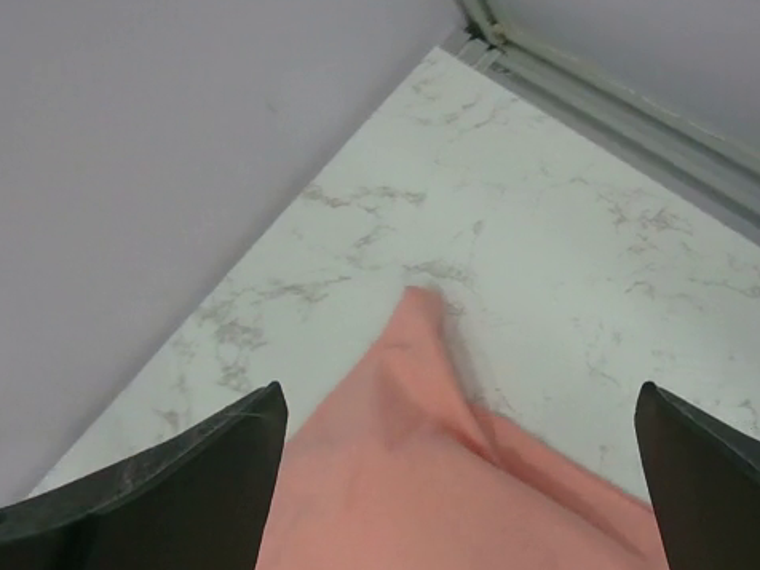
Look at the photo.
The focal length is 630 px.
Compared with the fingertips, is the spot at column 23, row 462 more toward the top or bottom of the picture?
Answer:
bottom
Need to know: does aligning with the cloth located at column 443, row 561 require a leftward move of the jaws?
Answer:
yes
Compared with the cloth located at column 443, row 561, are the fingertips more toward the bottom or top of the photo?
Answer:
top
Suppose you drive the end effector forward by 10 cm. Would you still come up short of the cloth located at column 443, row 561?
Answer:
no
